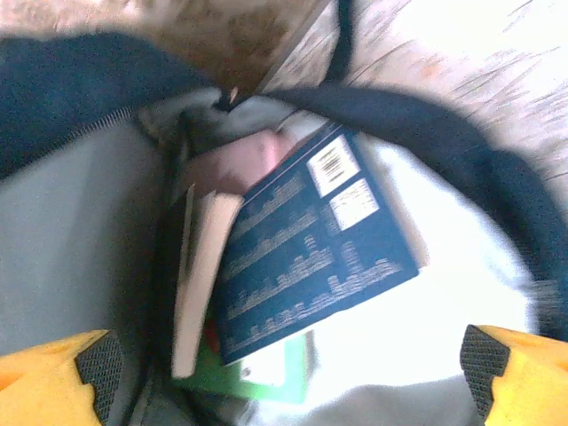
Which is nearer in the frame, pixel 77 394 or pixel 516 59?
pixel 77 394

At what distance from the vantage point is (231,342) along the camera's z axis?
0.287m

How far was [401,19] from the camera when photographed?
26.4 cm

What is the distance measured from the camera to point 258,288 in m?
0.277

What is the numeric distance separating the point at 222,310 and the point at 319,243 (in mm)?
117

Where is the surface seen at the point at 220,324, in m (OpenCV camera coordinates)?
(-0.057, 0.097, 0.300)

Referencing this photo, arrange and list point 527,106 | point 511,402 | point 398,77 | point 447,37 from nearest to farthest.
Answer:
point 511,402
point 527,106
point 447,37
point 398,77

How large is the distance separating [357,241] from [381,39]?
17.0 centimetres

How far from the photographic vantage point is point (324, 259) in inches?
9.44

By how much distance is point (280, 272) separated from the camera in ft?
0.868

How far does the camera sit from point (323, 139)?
10.26 inches

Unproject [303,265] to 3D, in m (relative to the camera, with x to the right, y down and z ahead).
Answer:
(0.013, 0.038, 0.251)

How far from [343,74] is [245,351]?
25.2cm

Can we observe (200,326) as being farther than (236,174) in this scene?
No

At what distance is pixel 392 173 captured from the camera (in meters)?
0.228

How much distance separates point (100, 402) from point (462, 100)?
24.7 cm

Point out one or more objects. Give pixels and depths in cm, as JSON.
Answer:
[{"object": "navy book", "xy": [311, 257], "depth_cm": 24.8}]

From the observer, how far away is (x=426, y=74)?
24.7 centimetres
